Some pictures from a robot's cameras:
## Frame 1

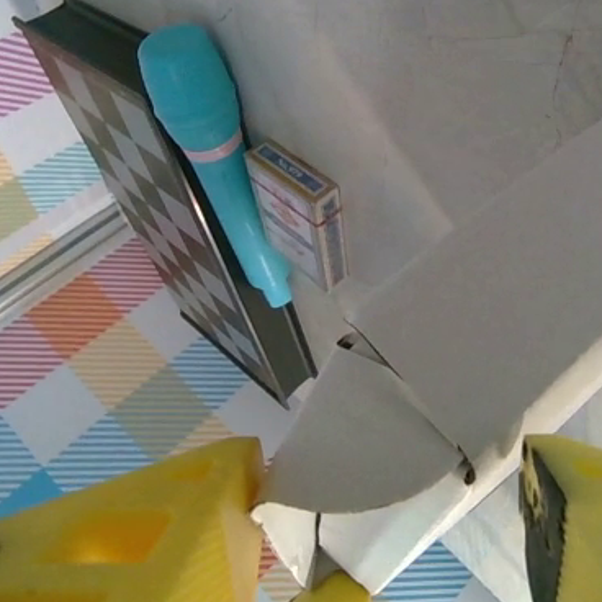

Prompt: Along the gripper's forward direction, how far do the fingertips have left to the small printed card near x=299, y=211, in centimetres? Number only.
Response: 26.1

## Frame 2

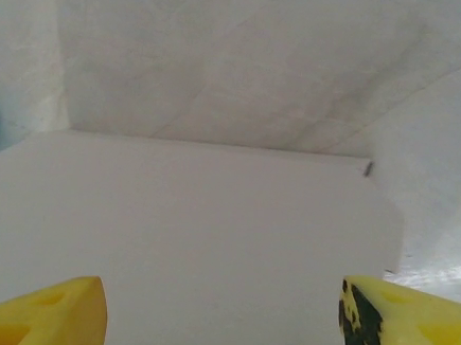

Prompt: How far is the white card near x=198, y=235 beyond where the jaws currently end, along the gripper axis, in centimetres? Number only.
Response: 5.6

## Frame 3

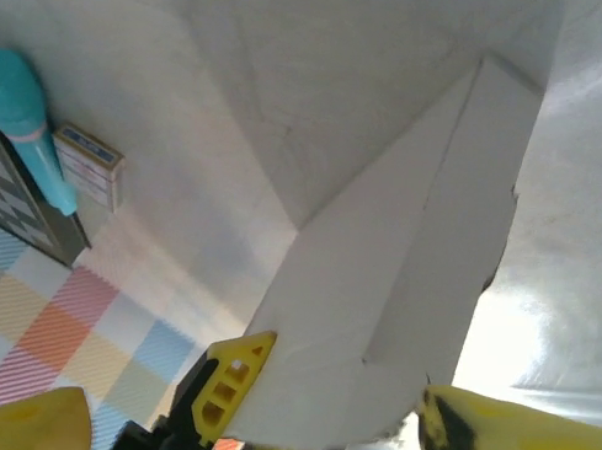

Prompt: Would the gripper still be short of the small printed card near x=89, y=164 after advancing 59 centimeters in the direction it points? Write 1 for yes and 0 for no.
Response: 0

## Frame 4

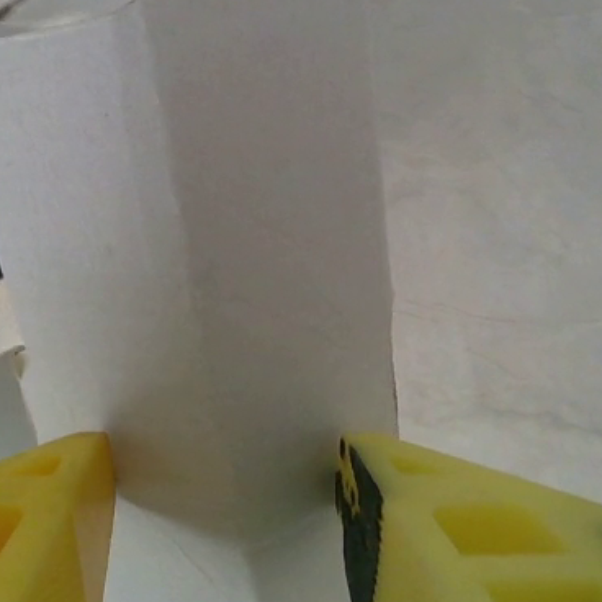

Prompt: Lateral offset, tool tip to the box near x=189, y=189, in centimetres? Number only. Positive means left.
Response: 0.4

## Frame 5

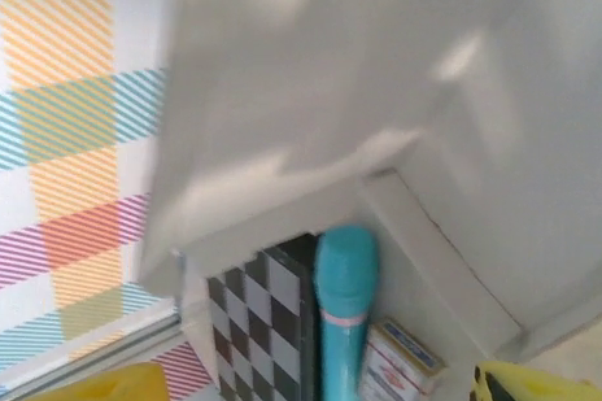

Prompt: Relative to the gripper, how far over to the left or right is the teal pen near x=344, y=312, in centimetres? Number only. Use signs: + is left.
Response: -2.3

